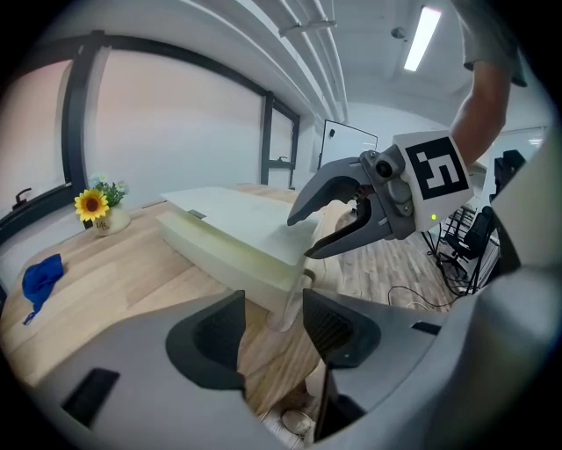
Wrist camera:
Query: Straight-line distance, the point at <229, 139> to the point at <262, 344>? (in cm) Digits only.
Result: 141.4
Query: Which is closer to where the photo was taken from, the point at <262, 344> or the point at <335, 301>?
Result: point at <335, 301>
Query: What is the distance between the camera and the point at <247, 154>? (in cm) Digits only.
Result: 133.1
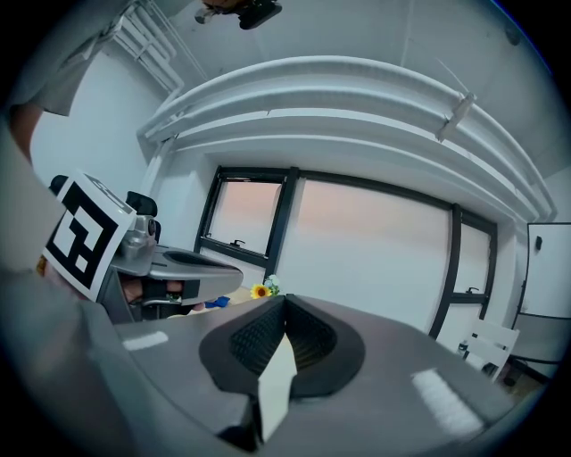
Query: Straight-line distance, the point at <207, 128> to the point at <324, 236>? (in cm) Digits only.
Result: 151.7
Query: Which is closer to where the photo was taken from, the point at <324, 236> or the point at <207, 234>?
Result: point at <324, 236>
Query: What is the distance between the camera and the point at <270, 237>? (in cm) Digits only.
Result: 113.9
